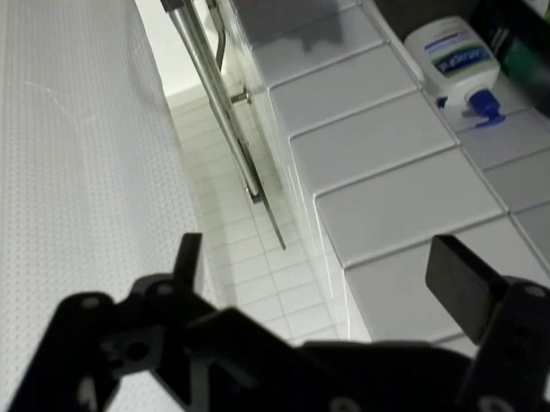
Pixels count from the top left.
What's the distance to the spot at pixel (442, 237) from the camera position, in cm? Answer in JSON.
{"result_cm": 15.8}
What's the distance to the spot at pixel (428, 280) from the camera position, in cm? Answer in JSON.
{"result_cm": 16.8}
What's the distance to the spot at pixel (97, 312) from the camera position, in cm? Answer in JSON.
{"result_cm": 10.0}
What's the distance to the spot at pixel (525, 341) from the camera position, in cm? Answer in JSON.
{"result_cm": 9.4}
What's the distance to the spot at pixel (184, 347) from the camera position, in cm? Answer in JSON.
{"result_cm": 9.8}
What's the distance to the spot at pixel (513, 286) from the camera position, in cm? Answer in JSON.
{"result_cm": 12.6}
